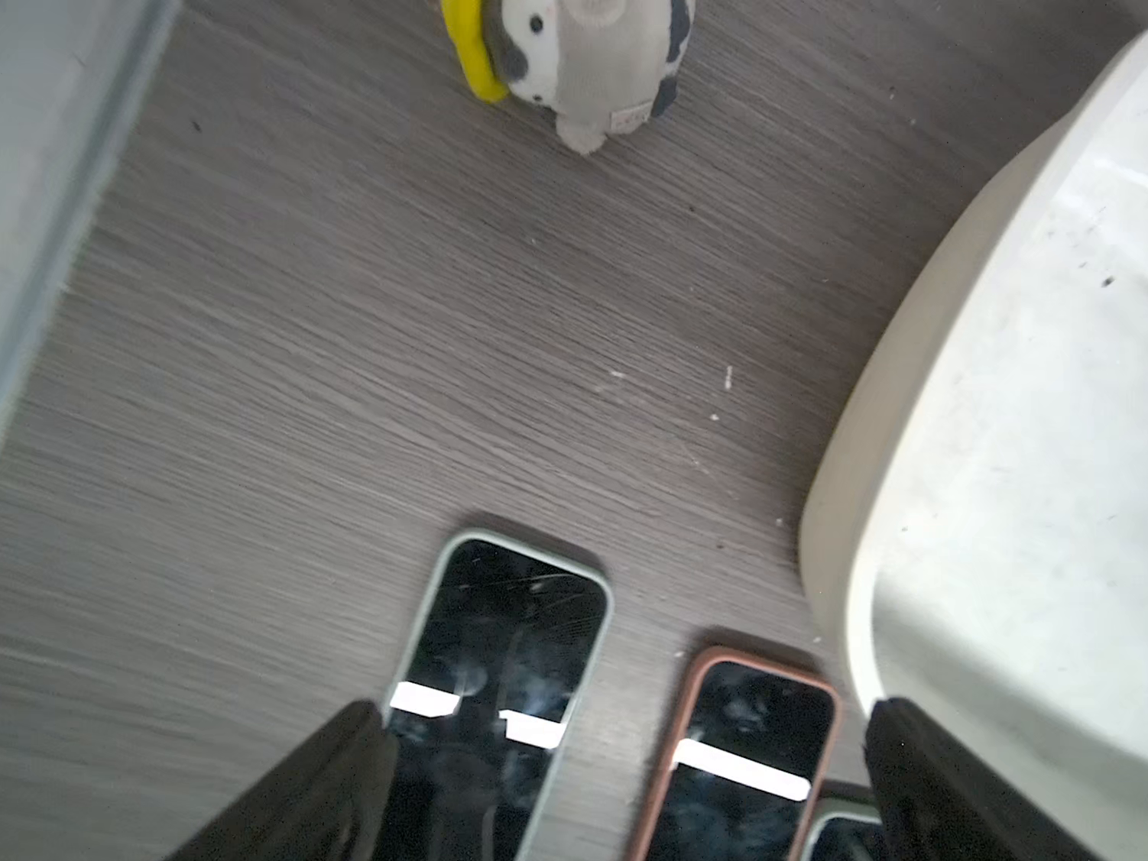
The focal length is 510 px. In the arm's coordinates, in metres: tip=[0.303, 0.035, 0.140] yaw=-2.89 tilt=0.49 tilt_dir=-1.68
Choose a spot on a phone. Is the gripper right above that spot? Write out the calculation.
Phone: pixel (740, 771)
Going straight down, the gripper lands at: (559, 571)
Error right in the picture: about 0.081 m
Error up in the picture: about -0.089 m
Picture right, in the arm's axes = (cos(yaw), sin(yaw)) = (cos(-2.89), sin(-2.89)) = (-0.969, -0.249)
Picture up, in the arm's axes = (-sin(yaw), cos(yaw)) = (0.249, -0.969)
Move = error right * picture right + error up * picture up = 0.081 * (-0.969, -0.249) + (-0.089) * (0.249, -0.969) = (-0.101, 0.066) m
Goal = tip + move = (0.303, 0.035) + (-0.101, 0.066) = (0.202, 0.101) m
Length of the move = sqrt((-0.101)^2 + 0.066^2) = 0.121 m
Lined up (within 0.02 m)? 0.121 >= 0.02, so no
